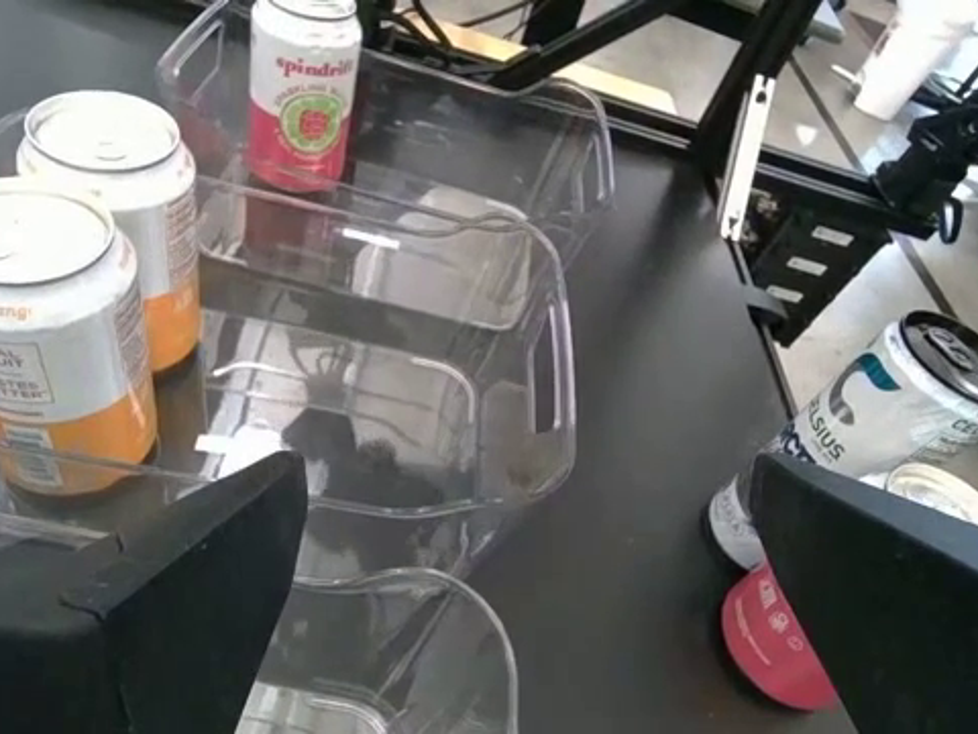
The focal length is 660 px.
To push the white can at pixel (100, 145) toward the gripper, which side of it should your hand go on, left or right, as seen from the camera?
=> left
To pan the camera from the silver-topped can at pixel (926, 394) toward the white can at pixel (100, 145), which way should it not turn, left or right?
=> right
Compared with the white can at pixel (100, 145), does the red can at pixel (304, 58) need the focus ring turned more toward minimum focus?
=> no
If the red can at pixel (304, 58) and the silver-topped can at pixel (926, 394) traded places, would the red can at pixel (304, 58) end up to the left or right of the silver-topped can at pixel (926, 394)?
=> right
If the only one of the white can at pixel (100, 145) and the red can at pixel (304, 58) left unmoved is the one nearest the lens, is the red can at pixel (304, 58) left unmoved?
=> no
